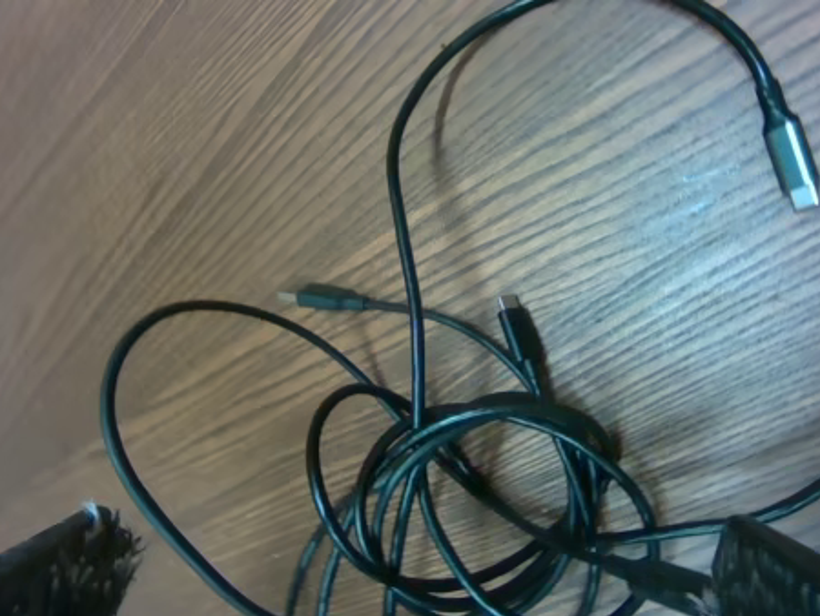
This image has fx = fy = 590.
Q1. Robot self-check: advance 30 centimeters in gripper direction; still short of the metal-tipped plug at pixel (x=786, y=137)? Return JSON.
A1. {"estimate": false}

Q2. how far left right up down to get on the metal-tipped plug at pixel (x=786, y=137)
Answer in centimetres. Round it. Return JSON. Use signs: + is right and up.
A2. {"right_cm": 12, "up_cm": 5}

